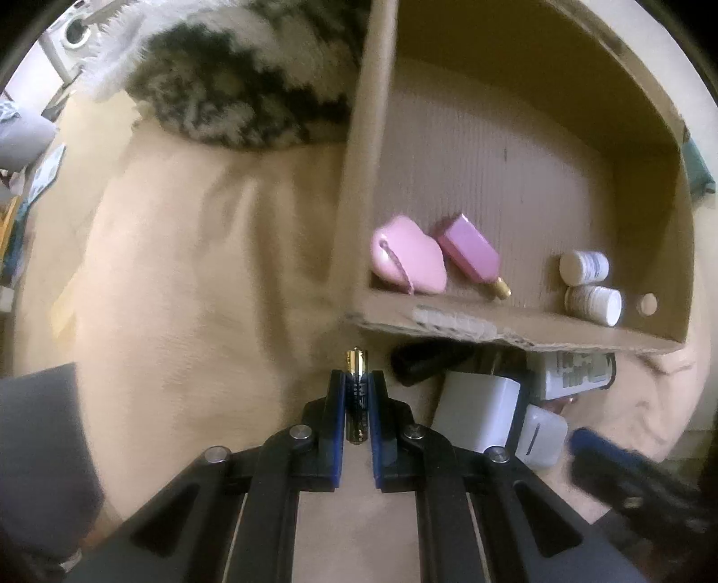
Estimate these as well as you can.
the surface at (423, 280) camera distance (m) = 0.139
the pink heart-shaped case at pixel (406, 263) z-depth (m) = 0.131
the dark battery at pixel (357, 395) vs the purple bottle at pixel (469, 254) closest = dark battery
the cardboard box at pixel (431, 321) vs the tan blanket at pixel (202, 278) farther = tan blanket
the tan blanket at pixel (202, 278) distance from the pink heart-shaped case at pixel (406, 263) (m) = 0.109
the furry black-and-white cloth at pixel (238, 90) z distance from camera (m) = 0.126
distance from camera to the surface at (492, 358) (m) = 0.142
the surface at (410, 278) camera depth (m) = 0.134
